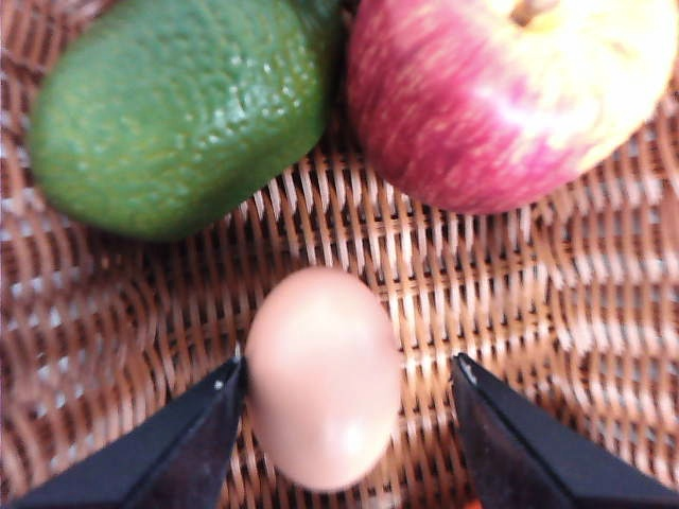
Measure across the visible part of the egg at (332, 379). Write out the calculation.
Actual span ~ 3.9 cm
Endpoints: (249, 379), (400, 379)
Span in the image = 400 - 249 = 151 px
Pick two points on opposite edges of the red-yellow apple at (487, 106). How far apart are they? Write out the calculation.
Actual span ~ 6.6 cm
Endpoints: (349, 106), (654, 106)
Span in the image = 654 - 349 = 305 px
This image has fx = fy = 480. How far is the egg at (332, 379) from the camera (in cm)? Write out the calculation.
Distance = focal length * actual span / span in the image = 480 * 3.9 / 151 = 12.4 cm
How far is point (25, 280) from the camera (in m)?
0.12
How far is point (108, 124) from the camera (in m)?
0.10
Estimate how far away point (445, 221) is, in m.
0.16
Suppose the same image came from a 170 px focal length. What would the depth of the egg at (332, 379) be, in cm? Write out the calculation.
Distance = focal length * actual span / span in the image = 170 * 3.9 / 151 = 4.4 cm
